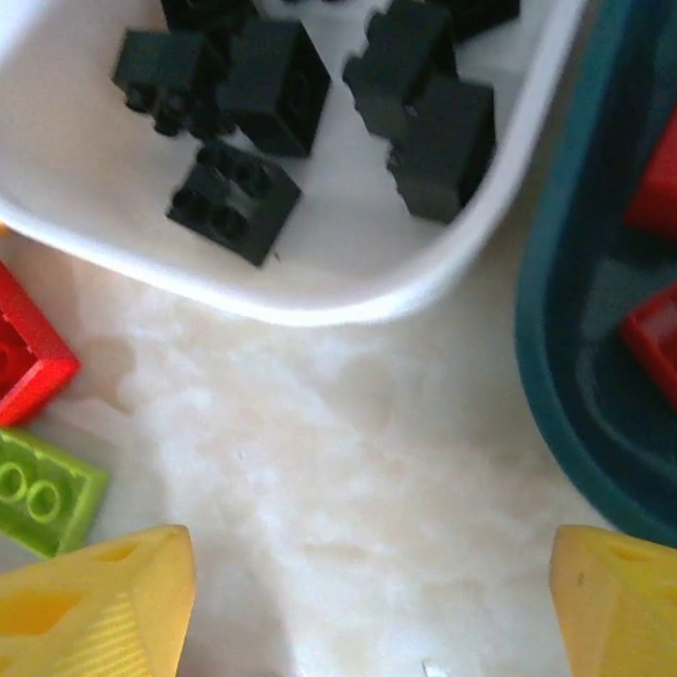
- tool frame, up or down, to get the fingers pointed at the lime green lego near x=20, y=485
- down
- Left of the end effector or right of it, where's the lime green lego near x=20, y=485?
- left
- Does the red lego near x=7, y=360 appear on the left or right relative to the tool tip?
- left
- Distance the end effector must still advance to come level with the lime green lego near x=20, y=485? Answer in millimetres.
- 86 millimetres
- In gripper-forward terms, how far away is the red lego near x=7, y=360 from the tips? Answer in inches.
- 4.1 inches
